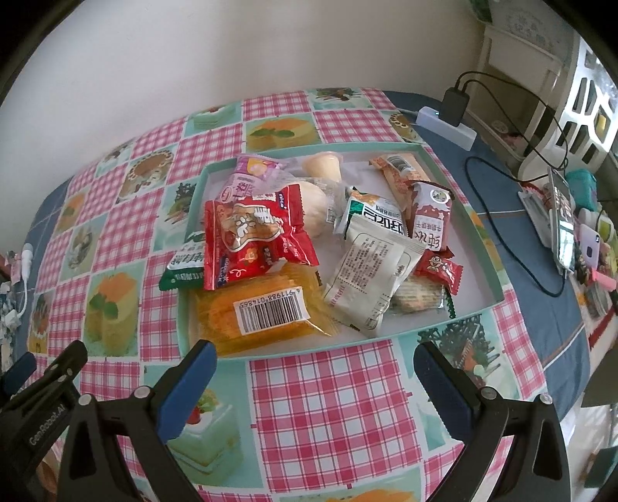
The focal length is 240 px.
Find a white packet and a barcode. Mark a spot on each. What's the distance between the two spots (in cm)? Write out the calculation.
White packet: at (378, 258), depth ≈ 17.3 cm
Barcode: at (282, 307), depth ≈ 16.2 cm
Offset in the image plane ≈ 7.8 cm
Depth offset = 17.3 − 16.2 = 1.1 cm
Total distance = √(offset in the image plane² + depth offset²) = √(7.8² + 1.1²) = 7.9 cm
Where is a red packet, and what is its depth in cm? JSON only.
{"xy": [432, 267], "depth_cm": 17.9}
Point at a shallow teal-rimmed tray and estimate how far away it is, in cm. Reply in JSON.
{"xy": [481, 276], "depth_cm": 20.2}
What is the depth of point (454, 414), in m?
0.06
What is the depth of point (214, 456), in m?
0.14
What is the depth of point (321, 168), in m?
0.24
